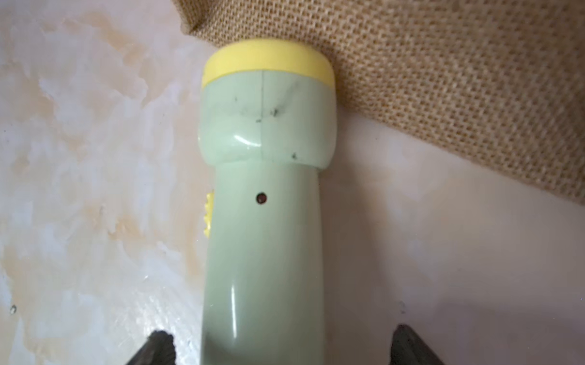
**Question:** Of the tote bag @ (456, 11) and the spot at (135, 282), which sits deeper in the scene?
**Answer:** The spot at (135, 282).

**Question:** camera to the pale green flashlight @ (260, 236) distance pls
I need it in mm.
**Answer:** 91 millimeters.

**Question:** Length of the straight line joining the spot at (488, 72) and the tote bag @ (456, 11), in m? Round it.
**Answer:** 0.02 meters.

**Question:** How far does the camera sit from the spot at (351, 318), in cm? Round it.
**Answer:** 11 centimeters.

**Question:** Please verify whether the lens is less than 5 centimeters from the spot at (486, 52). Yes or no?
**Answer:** No.

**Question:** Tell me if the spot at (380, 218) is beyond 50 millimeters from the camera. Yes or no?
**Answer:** Yes.

